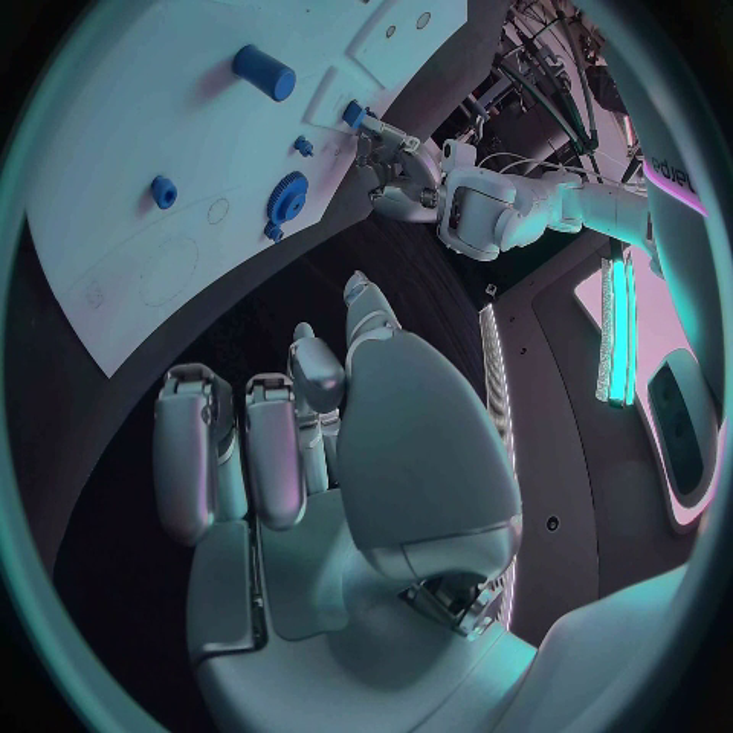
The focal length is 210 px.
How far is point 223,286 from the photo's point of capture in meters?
0.258

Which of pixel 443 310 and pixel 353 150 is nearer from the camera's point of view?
pixel 353 150

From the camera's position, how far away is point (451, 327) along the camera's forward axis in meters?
1.787

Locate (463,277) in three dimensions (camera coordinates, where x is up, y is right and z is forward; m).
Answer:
(1.075, 1.559, 2.782)

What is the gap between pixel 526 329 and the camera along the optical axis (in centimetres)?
231.5

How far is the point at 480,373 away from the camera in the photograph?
209.3cm

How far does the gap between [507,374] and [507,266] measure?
5.107ft

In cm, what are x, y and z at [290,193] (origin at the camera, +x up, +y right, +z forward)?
(16.9, -8.5, 21.0)

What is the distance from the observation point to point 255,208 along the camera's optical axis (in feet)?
0.631

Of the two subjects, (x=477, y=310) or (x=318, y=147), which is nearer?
(x=318, y=147)

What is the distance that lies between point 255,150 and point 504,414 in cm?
249.4

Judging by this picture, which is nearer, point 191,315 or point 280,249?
point 191,315

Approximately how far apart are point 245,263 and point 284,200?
0.372ft

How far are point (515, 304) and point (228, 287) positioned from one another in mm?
3646

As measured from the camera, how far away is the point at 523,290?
2.671 meters

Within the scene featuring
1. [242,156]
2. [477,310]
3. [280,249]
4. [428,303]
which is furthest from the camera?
[477,310]

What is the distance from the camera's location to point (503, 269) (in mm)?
2721

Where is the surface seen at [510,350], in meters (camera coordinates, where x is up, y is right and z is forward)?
(0.166, 2.038, 2.352)

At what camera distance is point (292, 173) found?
0.646ft

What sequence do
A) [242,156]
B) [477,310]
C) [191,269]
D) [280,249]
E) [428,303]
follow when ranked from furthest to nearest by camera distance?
[477,310], [428,303], [280,249], [191,269], [242,156]

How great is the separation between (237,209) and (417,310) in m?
1.346

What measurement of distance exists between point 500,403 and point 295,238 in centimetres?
241.7

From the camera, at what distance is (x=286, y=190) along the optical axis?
0.658 ft
